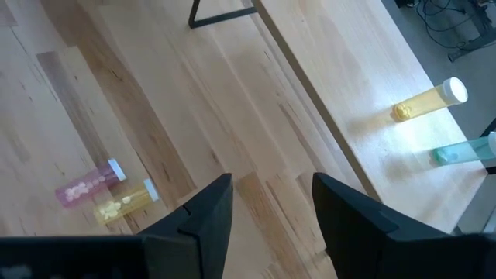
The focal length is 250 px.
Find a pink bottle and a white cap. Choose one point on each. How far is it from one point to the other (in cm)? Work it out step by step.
Pink bottle: at (105, 175), depth: about 27.9 cm
White cap: at (455, 96), depth: about 23.6 cm
Gap across the image: about 36.6 cm
Depth gap = 27.9 - 23.6 = 4.3 cm
Total distance = sqrt(gap across the image^2 + depth gap^2) = sqrt(36.6^2 + 4.3^2) = 36.9 cm
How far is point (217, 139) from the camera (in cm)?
35.0
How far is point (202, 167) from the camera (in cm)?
33.1
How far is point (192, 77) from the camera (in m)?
0.360
